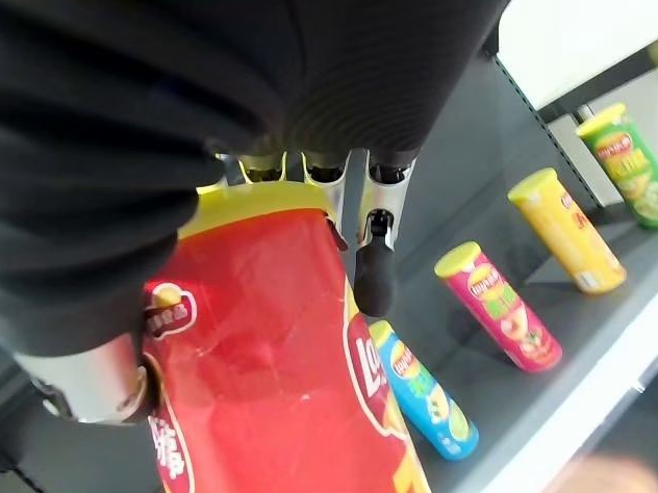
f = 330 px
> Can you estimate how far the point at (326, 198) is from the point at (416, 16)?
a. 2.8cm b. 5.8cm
b
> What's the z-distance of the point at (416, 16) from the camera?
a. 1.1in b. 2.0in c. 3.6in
b
